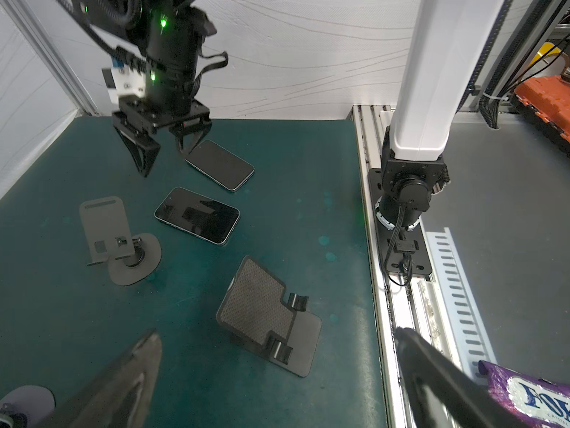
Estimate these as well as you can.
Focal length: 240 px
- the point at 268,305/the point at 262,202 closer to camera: the point at 268,305
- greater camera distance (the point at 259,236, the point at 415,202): the point at 259,236
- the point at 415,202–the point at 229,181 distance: 0.317 meters
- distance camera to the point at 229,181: 0.470 meters
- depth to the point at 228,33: 0.496 meters
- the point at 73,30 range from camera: 0.515 meters
